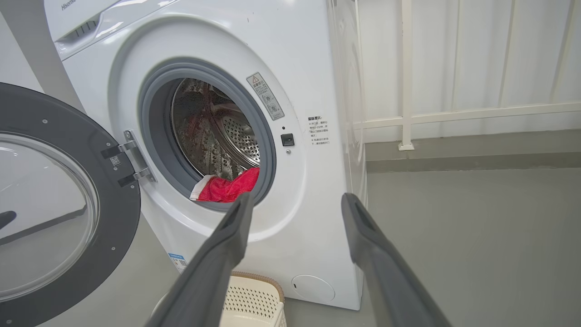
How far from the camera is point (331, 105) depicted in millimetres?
308

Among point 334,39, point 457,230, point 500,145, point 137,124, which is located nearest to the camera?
point 334,39

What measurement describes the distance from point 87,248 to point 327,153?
512mm

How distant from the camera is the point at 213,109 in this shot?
2.355 feet

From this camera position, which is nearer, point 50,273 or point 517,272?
point 50,273

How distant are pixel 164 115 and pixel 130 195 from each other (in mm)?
199

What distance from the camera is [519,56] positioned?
0.677m

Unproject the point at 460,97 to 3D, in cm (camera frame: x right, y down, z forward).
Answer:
(62.1, -23.3, 78.1)

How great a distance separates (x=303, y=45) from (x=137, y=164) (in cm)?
46.3

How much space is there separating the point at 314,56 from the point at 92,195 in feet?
1.625

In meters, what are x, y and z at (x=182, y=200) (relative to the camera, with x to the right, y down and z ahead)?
(-0.261, 0.094, 0.541)

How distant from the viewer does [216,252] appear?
0.220ft

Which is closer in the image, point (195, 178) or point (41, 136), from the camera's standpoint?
point (41, 136)

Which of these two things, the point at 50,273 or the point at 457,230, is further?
the point at 457,230

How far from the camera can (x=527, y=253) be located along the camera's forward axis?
0.531 m

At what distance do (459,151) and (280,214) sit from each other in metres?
0.837

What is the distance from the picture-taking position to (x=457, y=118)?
2.647ft

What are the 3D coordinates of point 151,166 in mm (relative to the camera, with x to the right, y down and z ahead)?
(-324, 11, 519)

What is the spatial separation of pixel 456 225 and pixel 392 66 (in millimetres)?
572

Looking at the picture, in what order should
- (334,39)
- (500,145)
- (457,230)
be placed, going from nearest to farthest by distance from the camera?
(334,39) < (457,230) < (500,145)

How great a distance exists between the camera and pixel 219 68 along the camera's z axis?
35.9 cm

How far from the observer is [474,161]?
2.761ft

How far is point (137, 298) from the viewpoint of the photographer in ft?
2.231
